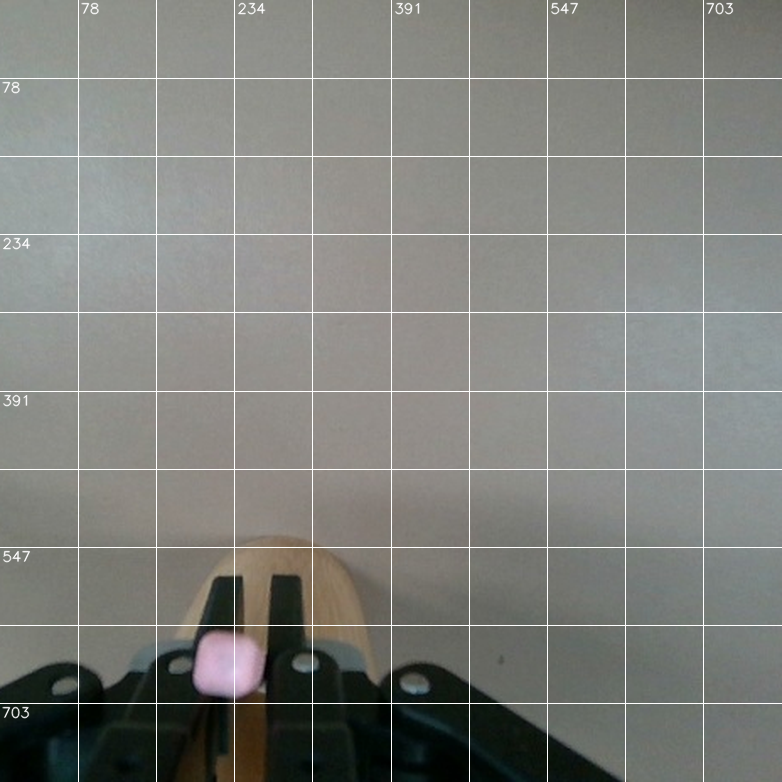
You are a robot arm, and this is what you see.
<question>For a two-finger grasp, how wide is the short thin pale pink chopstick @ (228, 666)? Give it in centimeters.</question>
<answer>Looks like 1.3 cm.</answer>
